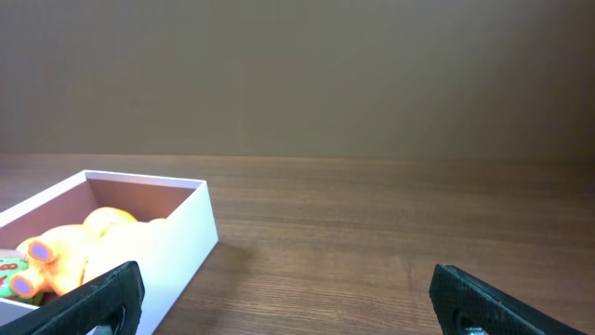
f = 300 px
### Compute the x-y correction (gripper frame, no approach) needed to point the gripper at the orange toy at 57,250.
Move the gripper 220 mm to the left and 114 mm down.

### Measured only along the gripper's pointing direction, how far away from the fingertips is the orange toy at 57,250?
About 145 mm, forward only.

